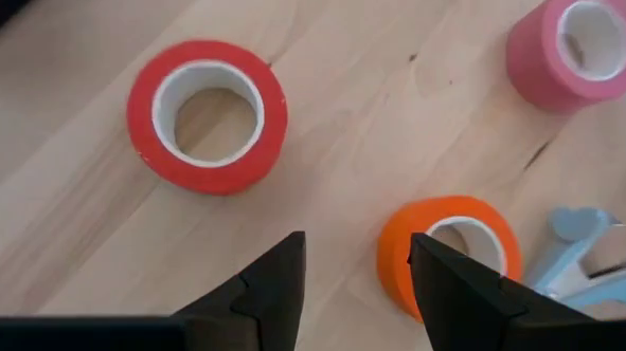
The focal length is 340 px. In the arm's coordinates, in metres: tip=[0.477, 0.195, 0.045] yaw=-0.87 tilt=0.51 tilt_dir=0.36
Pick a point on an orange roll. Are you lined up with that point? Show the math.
Orange roll: at (398, 245)
Spot straight below the gripper: (330, 241)
Offset right in the image ≈ 0.030 m
Offset up in the image ≈ -0.002 m
Image right, in the arm's axes = (cos(yaw), sin(yaw)) = (cos(-0.87), sin(-0.87)) = (0.645, -0.764)
Image up, in the arm's axes = (-sin(yaw), cos(yaw)) = (0.764, 0.645)
Move = offset right × image right + offset up × image up = 0.030 × (0.645, -0.764) + (-0.002) × (0.764, 0.645) = (0.018, -0.024) m
New position = tip + move = (0.477, 0.195) + (0.018, -0.024) = (0.495, 0.171) m
Length of the move = √(0.018² + (-0.024)²) = 0.030 m
Lined up (within 0.02 m)? 0.030 ≥ 0.02, so no
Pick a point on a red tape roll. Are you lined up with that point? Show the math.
Red tape roll: at (207, 117)
Spot straight below the gripper: (330, 241)
Offset right in the image ≈ -0.057 m
Offset up in the image ≈ 0.056 m
Image right, in the arm's axes = (cos(yaw), sin(yaw)) = (cos(-0.87), sin(-0.87)) = (0.645, -0.764)
Image up, in the arm's axes = (-sin(yaw), cos(yaw)) = (0.764, 0.645)
Move = offset right × image right + offset up × image up = -0.057 × (0.645, -0.764) + 0.056 × (0.764, 0.645) = (0.006, 0.080) m
New position = tip + move = (0.477, 0.195) + (0.006, 0.080) = (0.483, 0.275) m
Length of the move = √(0.006² + 0.080²) = 0.080 m
Lined up (within 0.02 m)? 0.080 ≥ 0.02, so no
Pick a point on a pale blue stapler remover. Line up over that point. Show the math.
Pale blue stapler remover: at (565, 276)
Spot straight below the gripper: (330, 241)
Offset right in the image ≈ 0.116 m
Offset up in the image ≈ -0.018 m
Image right, in the arm's axes = (cos(yaw), sin(yaw)) = (cos(-0.87), sin(-0.87)) = (0.645, -0.764)
Image up, in the arm's axes = (-sin(yaw), cos(yaw)) = (0.764, 0.645)
Move = offset right × image right + offset up × image up = 0.116 × (0.645, -0.764) + (-0.018) × (0.764, 0.645) = (0.061, -0.100) m
New position = tip + move = (0.477, 0.195) + (0.061, -0.100) = (0.538, 0.095) m
Length of the move = √(0.061² + (-0.100)²) = 0.117 m
Lined up already (within 0.02 m)? 0.117 ≥ 0.02, so no
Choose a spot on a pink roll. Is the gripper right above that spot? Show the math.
Pink roll: at (585, 44)
Spot straight below the gripper: (330, 241)
Offset right in the image ≈ 0.144 m
Offset up in the image ≈ 0.109 m
Image right, in the arm's axes = (cos(yaw), sin(yaw)) = (cos(-0.87), sin(-0.87)) = (0.645, -0.764)
Image up, in the arm's axes = (-sin(yaw), cos(yaw)) = (0.764, 0.645)
Move = offset right × image right + offset up × image up = 0.144 × (0.645, -0.764) + 0.109 × (0.764, 0.645) = (0.176, -0.040) m
New position = tip + move = (0.477, 0.195) + (0.176, -0.040) = (0.653, 0.155) m
Length of the move = √(0.176² + (-0.040)²) = 0.180 m
Lined up (within 0.02 m)? 0.180 ≥ 0.02, so no
